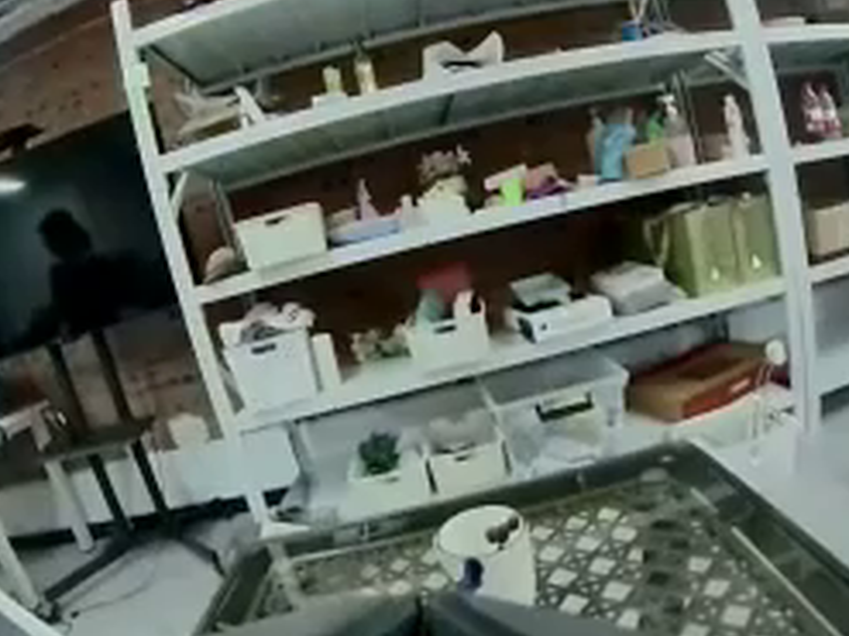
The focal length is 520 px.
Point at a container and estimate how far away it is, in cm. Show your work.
Location: (283, 235)
Opposite edges: (241, 248), (324, 227)
Size in pixels = √((324 - 241)² + (248 - 227)²) = 86 px
Real size ≈ 24.5 cm
Depth = focal length · real size / size in pixels = 520 · 24.5 / 86 = 148.1 cm
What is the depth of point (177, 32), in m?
1.363
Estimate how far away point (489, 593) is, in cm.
38.7
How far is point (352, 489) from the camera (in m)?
1.608
